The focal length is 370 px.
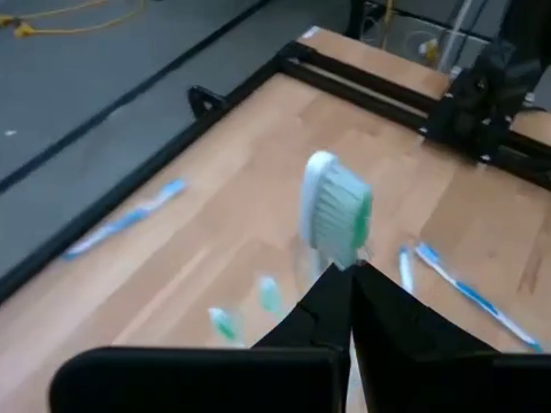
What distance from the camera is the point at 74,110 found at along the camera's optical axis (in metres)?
2.050

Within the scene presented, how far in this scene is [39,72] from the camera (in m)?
2.251

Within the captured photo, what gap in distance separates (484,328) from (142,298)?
16.52 inches

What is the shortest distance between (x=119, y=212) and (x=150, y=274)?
11.8 centimetres

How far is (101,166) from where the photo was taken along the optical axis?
1814 millimetres

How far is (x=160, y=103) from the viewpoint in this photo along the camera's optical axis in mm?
2055

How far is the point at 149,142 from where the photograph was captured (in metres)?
1.887

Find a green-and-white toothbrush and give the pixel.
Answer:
(335, 212)

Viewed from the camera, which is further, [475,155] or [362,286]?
[475,155]

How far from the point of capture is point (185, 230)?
1.749 ft

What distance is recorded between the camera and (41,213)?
5.504 feet

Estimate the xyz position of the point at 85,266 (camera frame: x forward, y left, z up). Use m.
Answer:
(0.510, 0.247, -0.079)

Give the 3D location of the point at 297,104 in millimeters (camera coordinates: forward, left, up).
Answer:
(670, -42, 183)

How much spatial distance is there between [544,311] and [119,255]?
550mm

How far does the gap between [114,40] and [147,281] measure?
237.6 centimetres

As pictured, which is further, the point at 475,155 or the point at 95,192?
the point at 95,192

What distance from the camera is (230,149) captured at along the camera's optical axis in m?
0.617

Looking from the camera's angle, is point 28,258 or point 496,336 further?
point 28,258
